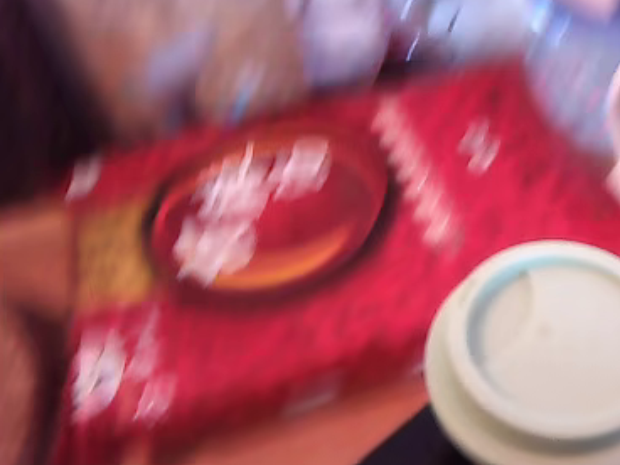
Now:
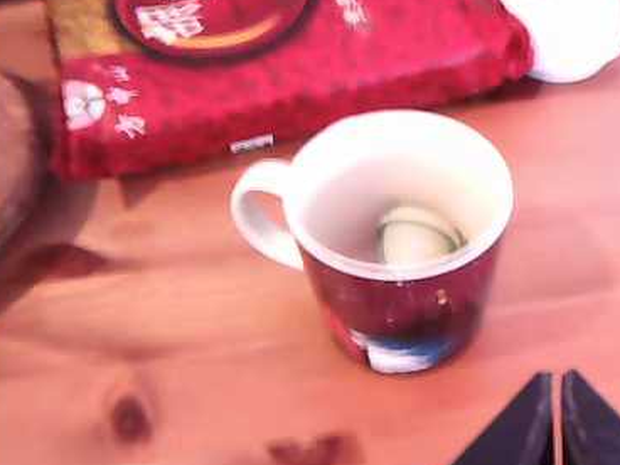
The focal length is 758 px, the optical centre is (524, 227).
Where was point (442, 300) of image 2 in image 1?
out of view
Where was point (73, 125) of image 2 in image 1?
[79, 416]
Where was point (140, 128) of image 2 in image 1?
[162, 412]
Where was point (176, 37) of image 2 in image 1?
[216, 275]
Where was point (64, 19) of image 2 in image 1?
[87, 256]
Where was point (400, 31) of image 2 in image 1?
[495, 248]
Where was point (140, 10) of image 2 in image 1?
[176, 240]
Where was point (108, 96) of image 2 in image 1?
[126, 369]
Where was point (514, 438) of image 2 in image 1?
on the gripper
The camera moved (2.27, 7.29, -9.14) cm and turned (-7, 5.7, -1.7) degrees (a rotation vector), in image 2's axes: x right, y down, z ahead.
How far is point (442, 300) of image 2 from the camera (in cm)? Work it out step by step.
Same point in image 1: out of view, so can't triangulate
Depth ≈ 27.3 cm
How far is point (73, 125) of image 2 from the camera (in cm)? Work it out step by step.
Same point in image 1: (79, 416)
Lens distortion: small
Without the rotation = (79, 416) rotated by (7, -5.7, 1.7) degrees = (-22, 314)
Disparity in y = 314 − 125 = 189 px
Pixels from centre = 314 − 227 = 87 px
Depth = (focal length × move down − pixels from centre × move ahead) / disparity = (758 × 7.29 − 87 × (-9.14)) / 189 = (5525.82 − (-795.18)) / 189 = 6321 / 189 = 33.4 cm
